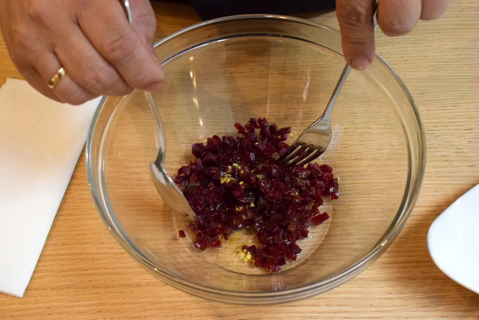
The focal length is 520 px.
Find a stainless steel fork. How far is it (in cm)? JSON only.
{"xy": [317, 128], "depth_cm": 39.0}
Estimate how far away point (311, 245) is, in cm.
37.9
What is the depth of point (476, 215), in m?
0.364
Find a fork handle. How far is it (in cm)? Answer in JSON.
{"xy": [343, 78], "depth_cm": 36.2}
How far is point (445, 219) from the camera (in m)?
0.362
